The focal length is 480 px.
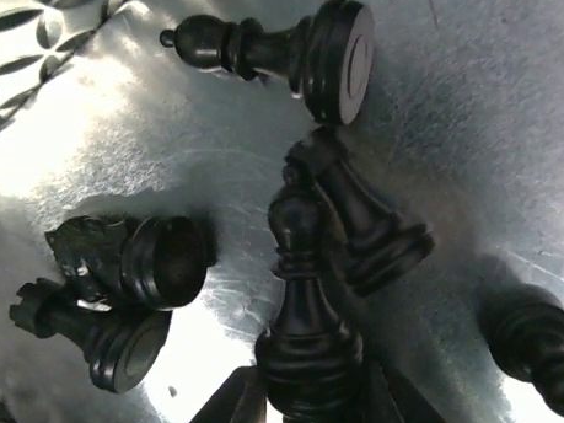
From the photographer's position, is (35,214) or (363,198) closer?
(363,198)

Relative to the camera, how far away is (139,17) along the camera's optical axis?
0.09 meters

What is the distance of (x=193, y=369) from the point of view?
10.4 cm

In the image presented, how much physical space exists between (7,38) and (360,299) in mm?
77

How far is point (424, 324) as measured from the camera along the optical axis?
9.3 centimetres

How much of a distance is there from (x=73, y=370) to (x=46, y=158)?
0.05 metres

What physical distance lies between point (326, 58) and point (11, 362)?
9.8 centimetres

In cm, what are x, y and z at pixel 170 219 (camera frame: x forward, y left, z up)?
(8.9, 2.0, -0.2)

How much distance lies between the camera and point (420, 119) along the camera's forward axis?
0.285 ft

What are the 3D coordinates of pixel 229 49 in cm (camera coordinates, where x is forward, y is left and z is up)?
(8.3, 0.9, 2.8)

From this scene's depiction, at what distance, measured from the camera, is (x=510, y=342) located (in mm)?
83

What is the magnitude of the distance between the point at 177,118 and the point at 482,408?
8.4 cm

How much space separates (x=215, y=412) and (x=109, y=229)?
0.04 m

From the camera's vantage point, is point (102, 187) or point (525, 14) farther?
point (102, 187)

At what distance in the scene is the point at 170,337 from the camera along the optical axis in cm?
10.4

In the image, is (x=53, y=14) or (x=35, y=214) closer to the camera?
(x=53, y=14)

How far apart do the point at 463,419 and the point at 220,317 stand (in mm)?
54

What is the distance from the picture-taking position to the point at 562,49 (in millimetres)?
80

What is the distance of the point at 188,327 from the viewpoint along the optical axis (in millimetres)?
103

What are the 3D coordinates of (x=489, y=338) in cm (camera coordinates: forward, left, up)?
(9.0, -4.0, -2.5)

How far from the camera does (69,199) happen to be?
0.339 feet
